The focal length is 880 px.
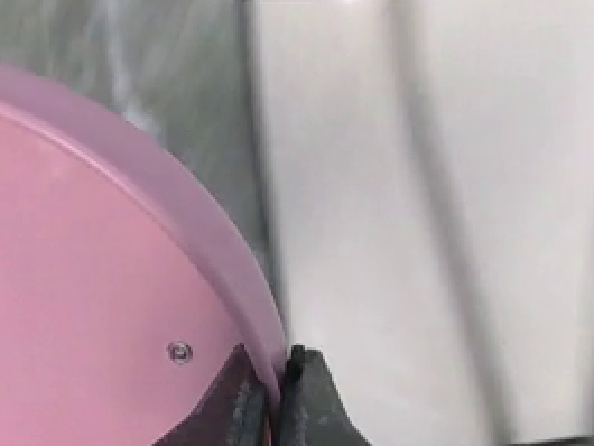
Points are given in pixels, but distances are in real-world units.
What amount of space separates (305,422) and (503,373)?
28.7cm

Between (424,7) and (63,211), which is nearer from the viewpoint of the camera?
(63,211)

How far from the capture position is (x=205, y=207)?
0.13 meters

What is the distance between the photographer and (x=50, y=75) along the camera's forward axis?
39.8cm

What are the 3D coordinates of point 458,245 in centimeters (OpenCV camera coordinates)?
(7.1, 1.0, 38.4)

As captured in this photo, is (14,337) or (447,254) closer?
(14,337)

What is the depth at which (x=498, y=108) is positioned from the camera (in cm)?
39.4

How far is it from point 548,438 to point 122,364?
26.6cm

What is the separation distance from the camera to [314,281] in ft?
1.23

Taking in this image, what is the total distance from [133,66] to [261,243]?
0.10 metres

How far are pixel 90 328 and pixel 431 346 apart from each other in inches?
9.61

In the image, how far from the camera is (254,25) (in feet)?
1.26

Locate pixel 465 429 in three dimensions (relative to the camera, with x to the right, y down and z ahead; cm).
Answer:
(7.2, 8.8, 36.9)

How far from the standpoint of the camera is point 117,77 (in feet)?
1.31

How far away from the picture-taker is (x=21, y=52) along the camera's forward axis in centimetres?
39.8

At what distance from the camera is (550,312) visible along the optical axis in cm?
38.2

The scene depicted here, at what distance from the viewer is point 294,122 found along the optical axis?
1.261 feet

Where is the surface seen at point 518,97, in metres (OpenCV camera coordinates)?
(0.100, -0.056, 0.396)

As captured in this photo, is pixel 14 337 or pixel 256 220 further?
pixel 256 220

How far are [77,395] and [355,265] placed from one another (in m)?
0.23
